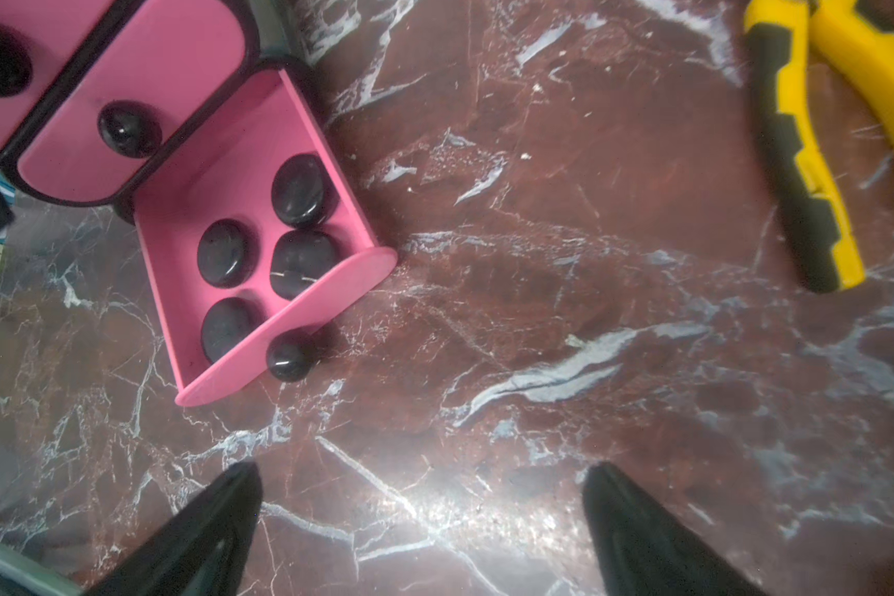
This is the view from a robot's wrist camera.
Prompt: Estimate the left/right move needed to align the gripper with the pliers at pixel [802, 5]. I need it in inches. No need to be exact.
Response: 6in right, approximately.

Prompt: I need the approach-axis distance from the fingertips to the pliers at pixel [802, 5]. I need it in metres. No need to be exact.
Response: 0.12m from the fingertips.

